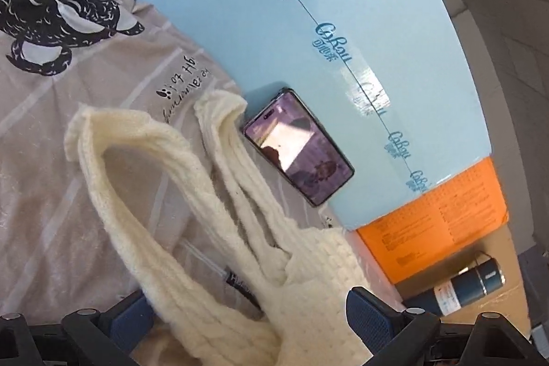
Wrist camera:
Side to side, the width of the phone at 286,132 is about 6.9 cm.
